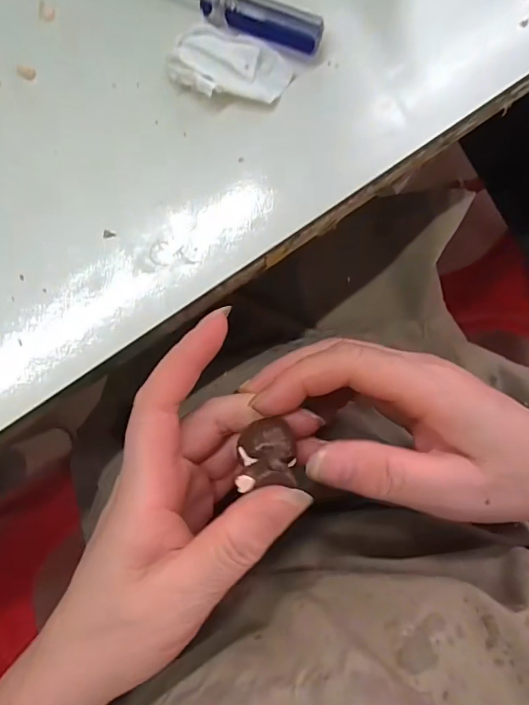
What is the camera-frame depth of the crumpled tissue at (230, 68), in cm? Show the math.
Edge pixels: (173, 48), (288, 85)
Physical span across the view: about 5.1 cm
Span in the image = sqrt((288 - 173)^2 + (85 - 48)^2) = 121 px
Focal length: about 450 px
Distance = focal length * physical span / span in the image = 450 * 5.1 / 121 = 19.0 cm
